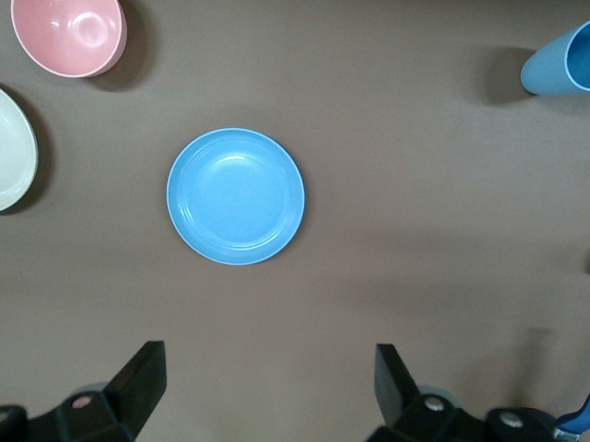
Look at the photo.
Do you know how wide the blue plate is?
20.0 centimeters.
Give the depth of the blue plate relative to the camera.
53.3 centimeters.
the depth at the pink bowl?
48.2 centimeters.
Estimate the distance that separates the pink bowl at [72, 37] and the blue plate at [236, 195].
30.8 centimeters.
